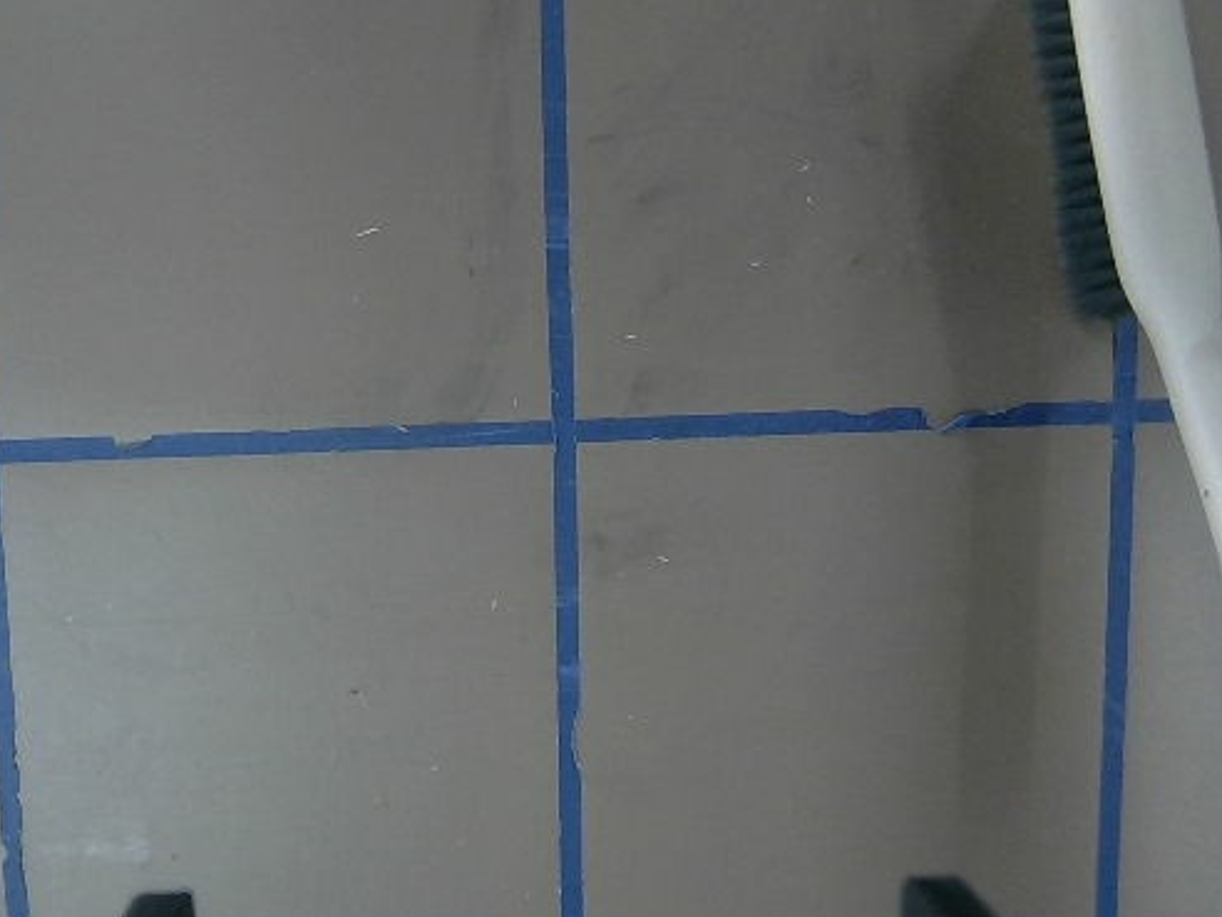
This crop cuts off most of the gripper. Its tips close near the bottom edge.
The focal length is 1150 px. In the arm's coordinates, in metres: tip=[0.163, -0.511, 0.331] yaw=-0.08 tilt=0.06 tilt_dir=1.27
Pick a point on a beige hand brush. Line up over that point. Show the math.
Beige hand brush: pixel (1146, 172)
Going straight down, the gripper lands at: (479, 599)
Gap right in the image ≈ 0.246 m
Gap up in the image ≈ 0.160 m
Image right, in the arm's axes = (cos(yaw), sin(yaw)) = (cos(-0.08), sin(-0.08)) = (0.997, -0.080)
Image up, in the arm's axes = (-sin(yaw), cos(yaw)) = (0.080, 0.997)
Move = gap right × image right + gap up × image up = 0.246 × (0.997, -0.080) + 0.160 × (0.080, 0.997) = (0.258, 0.140) m
Goal = tip + move = (0.163, -0.511) + (0.258, 0.140) = (0.421, -0.371) m
Distance to move = √(0.258² + 0.140²) = 0.294 m
Lined up before moving (within 0.02 m)? 0.294 ≥ 0.02, so no
